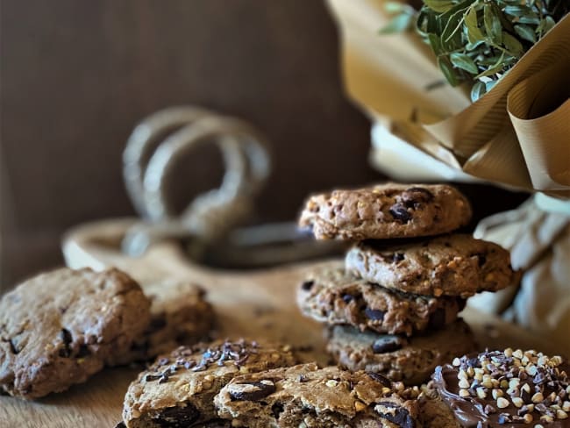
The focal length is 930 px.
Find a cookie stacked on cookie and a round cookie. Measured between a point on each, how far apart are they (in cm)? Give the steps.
Cookie stacked on cookie: pixel (399, 276), depth ≈ 36.8 cm
Round cookie: pixel (385, 212), depth ≈ 36.4 cm
Difference in the image plane ≈ 2.6 cm
Depth difference = 36.8 - 36.4 = 0.4 cm
Distance = √(difference in the image plane² + depth difference²) = √(2.6² + 0.4²) = 2.6 cm
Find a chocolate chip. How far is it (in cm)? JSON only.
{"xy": [252, 390], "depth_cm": 34.2}
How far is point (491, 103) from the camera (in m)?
0.382
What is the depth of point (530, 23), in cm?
37.4
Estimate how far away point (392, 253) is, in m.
0.379
